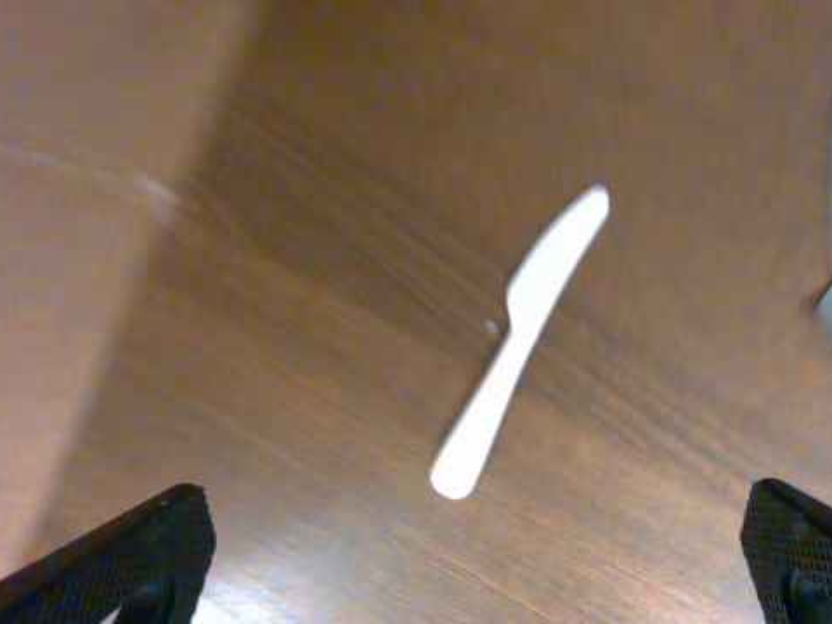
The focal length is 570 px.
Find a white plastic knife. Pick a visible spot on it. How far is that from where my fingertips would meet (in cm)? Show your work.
Where the fingertips would meet: pixel (476, 512), depth ≈ 9.5 cm
White plastic knife: pixel (543, 274), depth ≈ 28.6 cm
Forward = object depth - fingertip depth = 28.6 - 9.5 = 19.1 cm
Right of the fingertips ≈ 3.2 cm
Down from the fingertips ≈ -5.3 cm
Total distance = √(forward² + right² + down²) = √(19.1² + 3.2² + (-5.3)²) = 20.1 cm
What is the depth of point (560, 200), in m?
0.28
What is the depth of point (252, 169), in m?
0.32
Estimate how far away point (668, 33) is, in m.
0.27
